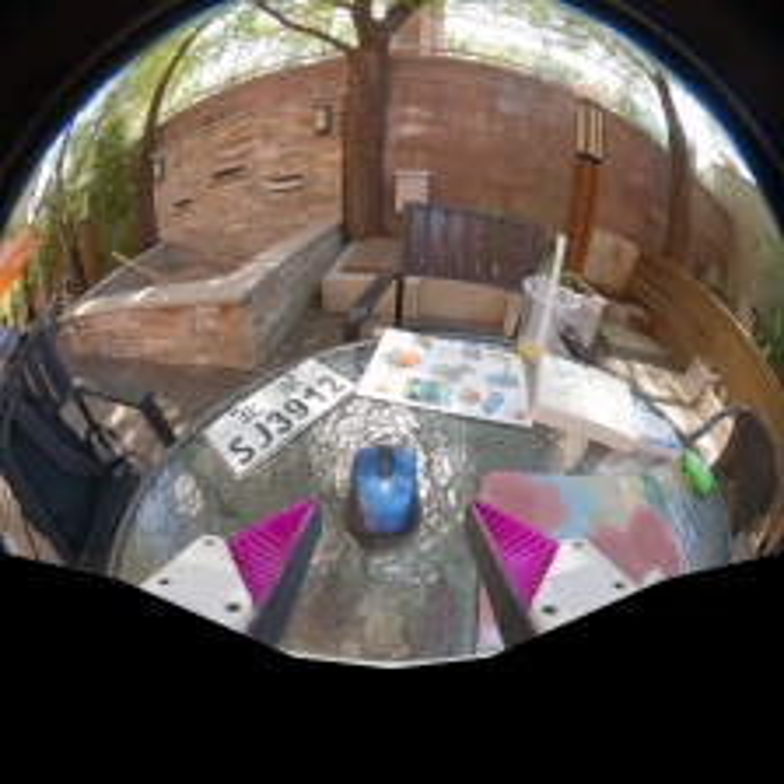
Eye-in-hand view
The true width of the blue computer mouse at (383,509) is 5.3 centimetres.
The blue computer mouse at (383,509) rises 3.1 centimetres from the table.
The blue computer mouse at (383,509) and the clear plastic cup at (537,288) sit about 35.8 centimetres from each other.
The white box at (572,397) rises 3.1 centimetres from the table.
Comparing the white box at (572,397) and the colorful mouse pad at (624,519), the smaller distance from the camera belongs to the colorful mouse pad.
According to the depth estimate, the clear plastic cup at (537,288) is 38.6 centimetres from the camera.
